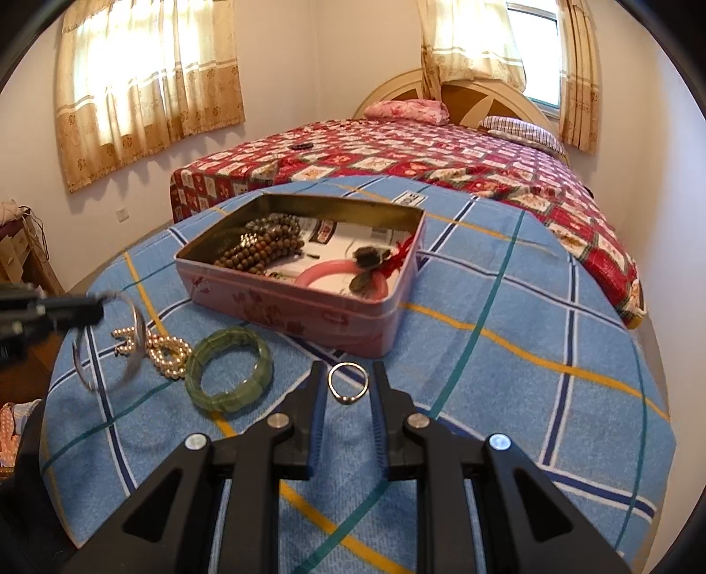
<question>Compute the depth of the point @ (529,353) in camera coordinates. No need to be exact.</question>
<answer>6 inches</answer>
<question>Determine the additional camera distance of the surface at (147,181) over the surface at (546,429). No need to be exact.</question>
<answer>52 inches</answer>
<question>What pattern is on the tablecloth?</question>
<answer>Crossing stripes, like a plaid</answer>
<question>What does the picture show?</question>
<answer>A gripper holds a small ring over a cloth-covered table with an open tin of beads and bracelets, in a bedroom with a large bed behind.</answer>
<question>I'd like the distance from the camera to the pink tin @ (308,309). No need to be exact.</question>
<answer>7 inches</answer>
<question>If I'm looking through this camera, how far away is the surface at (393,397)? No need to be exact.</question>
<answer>4 inches</answer>
